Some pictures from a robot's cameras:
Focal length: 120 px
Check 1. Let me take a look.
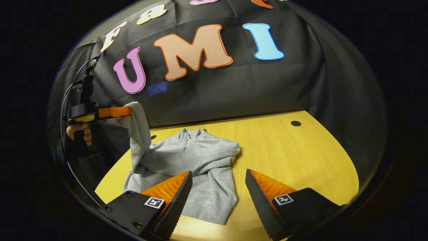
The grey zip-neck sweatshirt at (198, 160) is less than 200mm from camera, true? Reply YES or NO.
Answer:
NO
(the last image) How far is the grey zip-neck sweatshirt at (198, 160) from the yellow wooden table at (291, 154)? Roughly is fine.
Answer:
324mm
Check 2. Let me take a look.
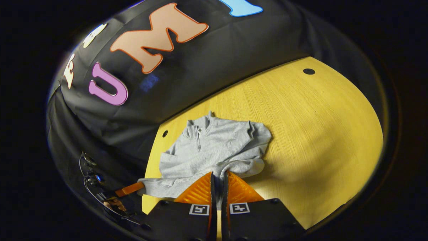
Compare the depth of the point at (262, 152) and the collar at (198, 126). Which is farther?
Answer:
the collar at (198, 126)
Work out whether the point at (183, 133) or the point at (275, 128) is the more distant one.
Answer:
the point at (183, 133)
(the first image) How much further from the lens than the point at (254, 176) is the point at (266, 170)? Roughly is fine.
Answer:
183mm
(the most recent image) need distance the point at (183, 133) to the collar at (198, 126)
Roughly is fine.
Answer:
78mm
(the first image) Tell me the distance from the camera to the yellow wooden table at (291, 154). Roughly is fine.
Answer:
322mm
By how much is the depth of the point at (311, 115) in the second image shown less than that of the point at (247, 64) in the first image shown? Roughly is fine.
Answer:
261mm
